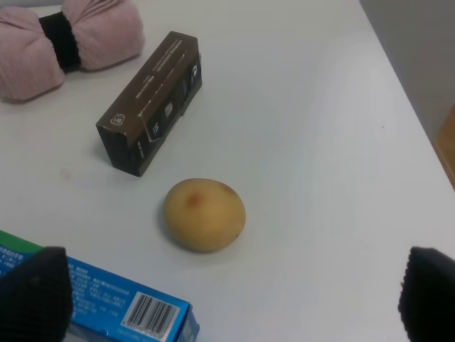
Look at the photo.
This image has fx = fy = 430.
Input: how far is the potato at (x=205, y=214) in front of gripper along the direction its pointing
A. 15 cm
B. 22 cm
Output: B
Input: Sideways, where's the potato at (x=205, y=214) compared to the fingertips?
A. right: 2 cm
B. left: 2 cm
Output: B
